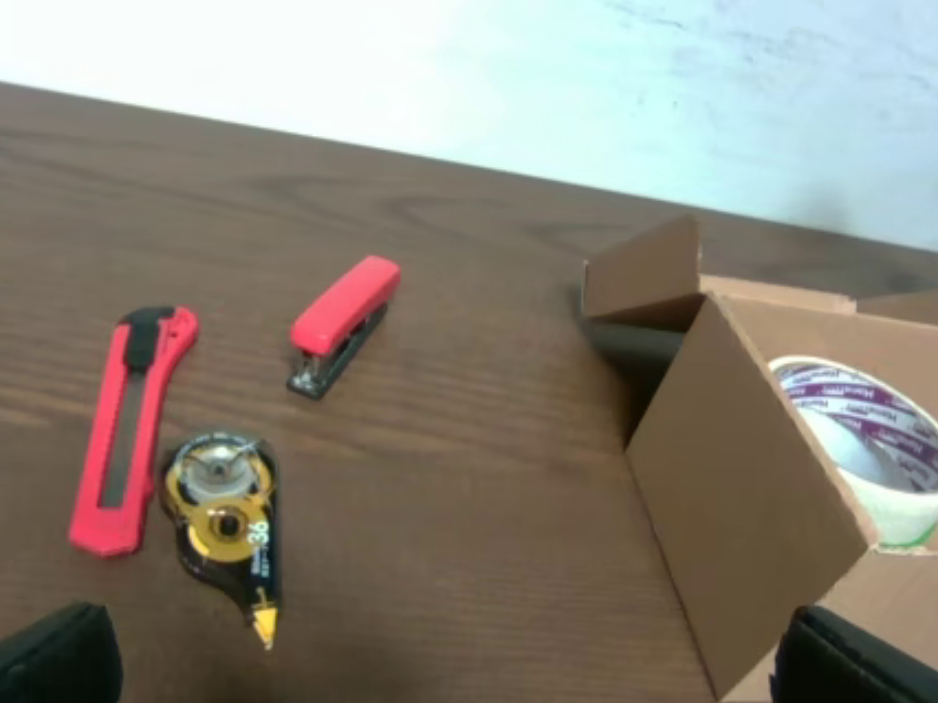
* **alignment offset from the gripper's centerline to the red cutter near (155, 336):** Left 13.7 cm and down 5.3 cm.
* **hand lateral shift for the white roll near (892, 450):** Right 20.0 cm.
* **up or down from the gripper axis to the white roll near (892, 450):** Down.
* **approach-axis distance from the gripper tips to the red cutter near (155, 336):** 24.9 cm.
